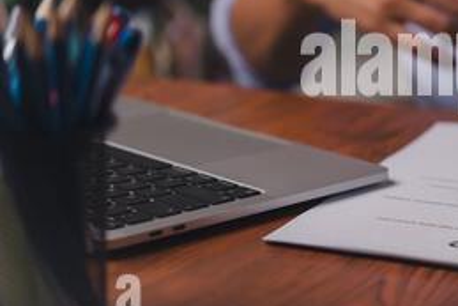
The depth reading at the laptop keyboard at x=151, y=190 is 85.9 cm.
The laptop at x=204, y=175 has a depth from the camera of 89.3 cm.
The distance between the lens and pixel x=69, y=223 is 67.9 cm.
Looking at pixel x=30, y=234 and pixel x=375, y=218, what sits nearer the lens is pixel x=30, y=234.
